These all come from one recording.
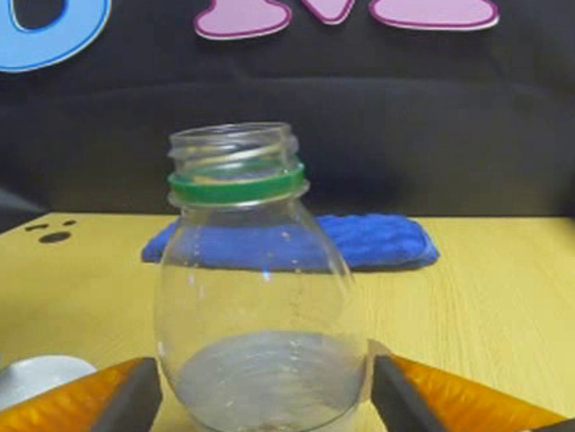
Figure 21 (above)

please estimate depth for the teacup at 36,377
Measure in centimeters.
~20.7 cm

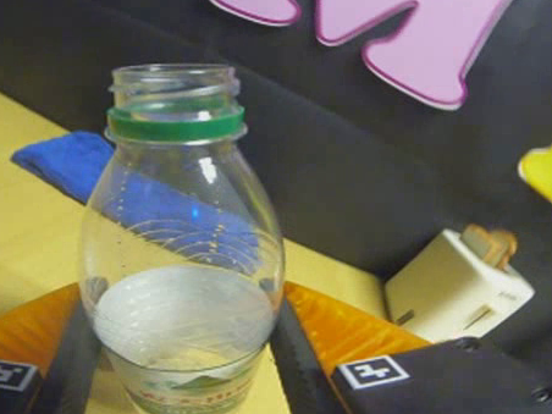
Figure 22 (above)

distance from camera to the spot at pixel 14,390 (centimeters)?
~6.2 cm

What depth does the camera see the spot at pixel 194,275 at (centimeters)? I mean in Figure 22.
~10.0 cm

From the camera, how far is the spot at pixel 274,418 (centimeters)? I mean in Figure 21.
~12.6 cm

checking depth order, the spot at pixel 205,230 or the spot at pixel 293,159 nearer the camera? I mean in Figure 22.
the spot at pixel 205,230

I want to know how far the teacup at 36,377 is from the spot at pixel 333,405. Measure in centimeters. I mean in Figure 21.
~19.1 cm

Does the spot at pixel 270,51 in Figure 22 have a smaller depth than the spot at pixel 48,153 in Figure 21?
yes

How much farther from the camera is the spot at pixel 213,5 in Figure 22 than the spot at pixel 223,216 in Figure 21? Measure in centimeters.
32.1 cm

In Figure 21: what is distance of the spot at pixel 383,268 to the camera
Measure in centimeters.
~47.2 cm

